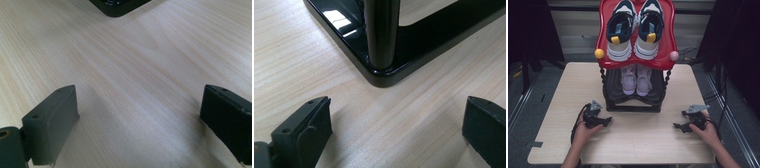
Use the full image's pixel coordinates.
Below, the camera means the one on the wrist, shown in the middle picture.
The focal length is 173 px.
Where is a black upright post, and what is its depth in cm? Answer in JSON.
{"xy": [381, 32], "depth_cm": 8.4}
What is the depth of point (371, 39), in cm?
9.0
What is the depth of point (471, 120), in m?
0.08
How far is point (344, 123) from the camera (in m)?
0.10
